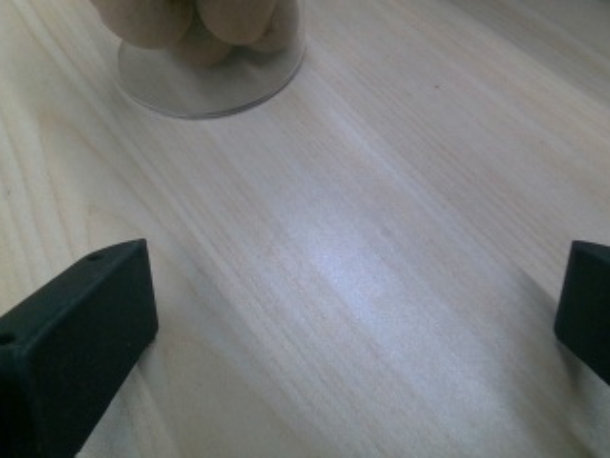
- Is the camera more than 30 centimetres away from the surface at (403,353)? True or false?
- False.
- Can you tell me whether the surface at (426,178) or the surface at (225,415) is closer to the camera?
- Weighing the surface at (426,178) against the surface at (225,415) for camera distance, the nearer is the surface at (225,415).
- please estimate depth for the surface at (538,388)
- The depth of the surface at (538,388) is 11.6 centimetres.
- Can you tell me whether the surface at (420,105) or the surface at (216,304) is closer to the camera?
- Of the surface at (420,105) and the surface at (216,304), the shallower in depth is the surface at (216,304).
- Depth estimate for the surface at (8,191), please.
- The surface at (8,191) lies at roughly 15.2 centimetres from the camera.
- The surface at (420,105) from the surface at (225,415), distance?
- The distance from the surface at (420,105) to the surface at (225,415) is 13.4 centimetres.
